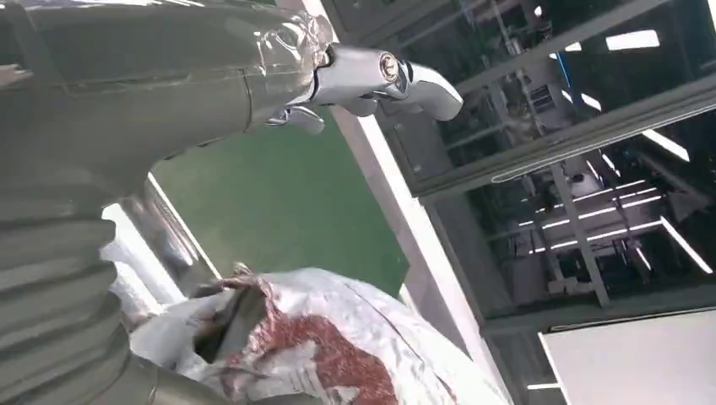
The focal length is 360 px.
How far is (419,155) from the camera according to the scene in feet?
8.89

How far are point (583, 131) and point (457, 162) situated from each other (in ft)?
2.65

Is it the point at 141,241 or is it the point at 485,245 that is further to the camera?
the point at 485,245

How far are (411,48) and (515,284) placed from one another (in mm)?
1941

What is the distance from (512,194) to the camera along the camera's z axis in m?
2.59

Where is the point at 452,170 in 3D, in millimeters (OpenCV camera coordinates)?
(652, -244, 2664)

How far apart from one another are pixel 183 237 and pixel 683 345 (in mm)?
3062

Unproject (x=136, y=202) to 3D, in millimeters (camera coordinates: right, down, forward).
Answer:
(-163, -1, 257)

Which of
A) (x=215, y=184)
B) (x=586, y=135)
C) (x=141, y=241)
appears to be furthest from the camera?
(x=586, y=135)

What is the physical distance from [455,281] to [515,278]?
460 millimetres

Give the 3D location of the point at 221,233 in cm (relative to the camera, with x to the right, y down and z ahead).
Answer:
(-16.5, 3.4, 42.1)

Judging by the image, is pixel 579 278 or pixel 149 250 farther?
pixel 579 278

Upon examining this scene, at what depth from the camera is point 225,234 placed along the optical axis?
42.5 cm

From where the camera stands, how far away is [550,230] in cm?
258.1

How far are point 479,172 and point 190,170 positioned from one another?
2392 mm

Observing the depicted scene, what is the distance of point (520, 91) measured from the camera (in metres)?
2.31

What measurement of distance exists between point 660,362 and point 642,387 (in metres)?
0.24

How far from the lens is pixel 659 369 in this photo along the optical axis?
92.84 inches

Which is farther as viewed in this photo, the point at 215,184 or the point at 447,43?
the point at 447,43

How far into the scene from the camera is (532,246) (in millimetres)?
2674

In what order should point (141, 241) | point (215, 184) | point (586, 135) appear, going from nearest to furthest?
1. point (141, 241)
2. point (215, 184)
3. point (586, 135)

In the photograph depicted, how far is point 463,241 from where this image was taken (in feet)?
9.34

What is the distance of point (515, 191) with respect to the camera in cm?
257.0
